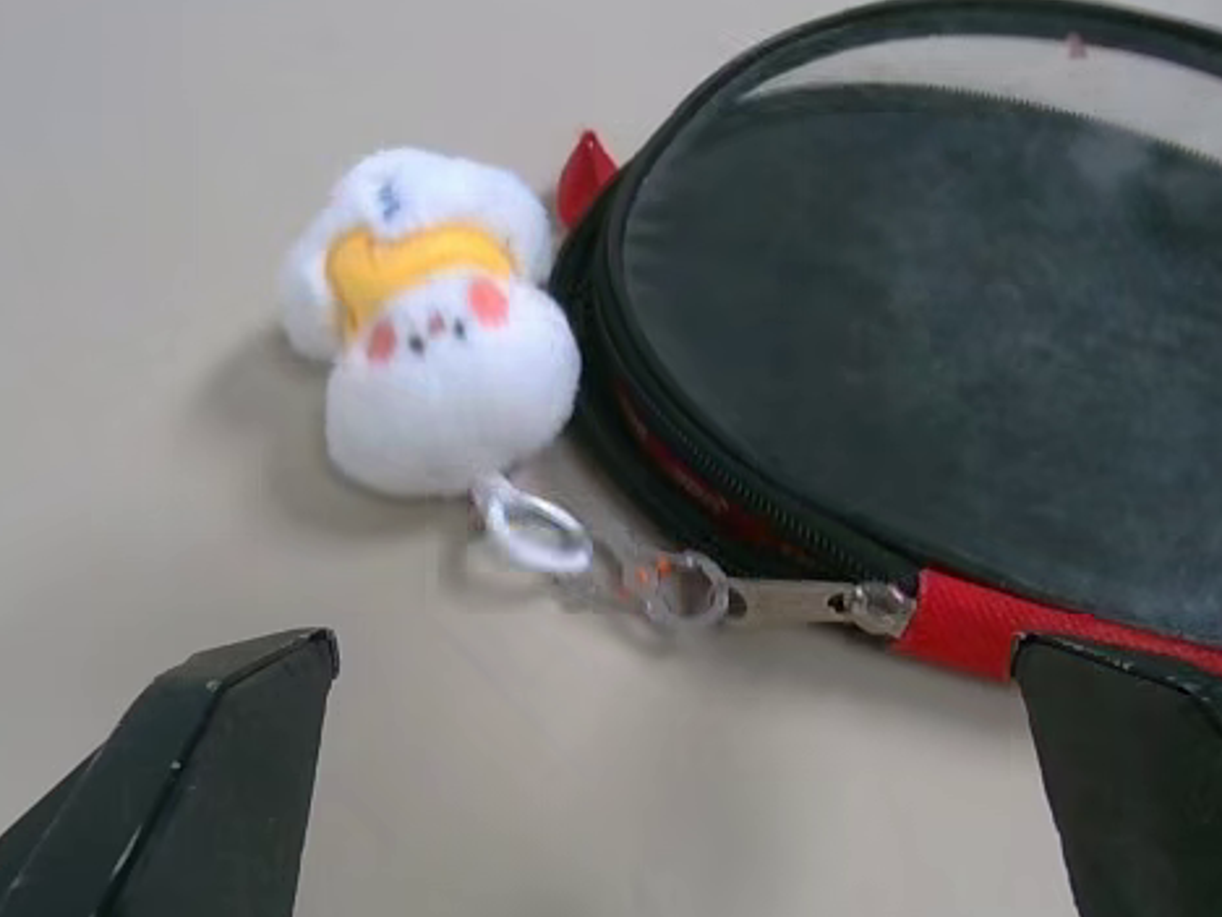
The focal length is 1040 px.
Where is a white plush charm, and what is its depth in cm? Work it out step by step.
Position in the image: (411, 286)
Edges: (388, 153), (465, 489)
Size in the image = √((465 − 388)² + (489 − 153)²) = 345 px
Physical size ≈ 6.5 cm
Depth = focal length × physical size ÷ size in the image = 1040 × 6.5 ÷ 345 = 19.6 cm
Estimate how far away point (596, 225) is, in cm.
21.6
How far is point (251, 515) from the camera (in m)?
0.191
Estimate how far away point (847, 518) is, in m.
0.170
